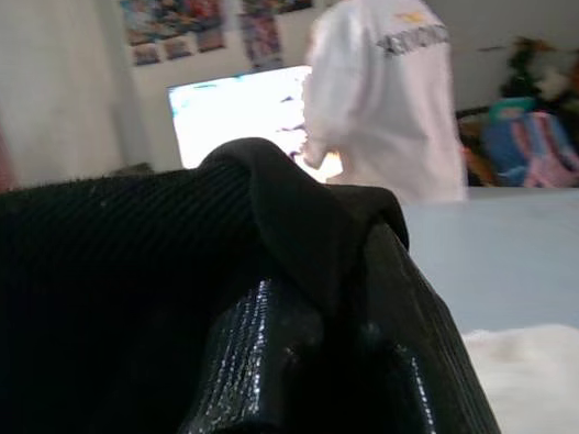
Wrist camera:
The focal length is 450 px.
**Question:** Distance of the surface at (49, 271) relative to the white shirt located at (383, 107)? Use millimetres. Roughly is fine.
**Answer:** 1032mm

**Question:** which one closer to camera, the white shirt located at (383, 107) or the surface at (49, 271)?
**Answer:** The surface at (49, 271)

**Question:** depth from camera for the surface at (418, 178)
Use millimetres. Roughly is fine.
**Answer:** 1061mm

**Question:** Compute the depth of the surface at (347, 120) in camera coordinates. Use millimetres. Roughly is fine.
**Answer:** 1038mm

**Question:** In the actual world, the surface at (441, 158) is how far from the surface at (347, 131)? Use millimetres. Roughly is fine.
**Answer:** 231mm

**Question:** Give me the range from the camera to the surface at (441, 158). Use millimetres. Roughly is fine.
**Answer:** 1063mm

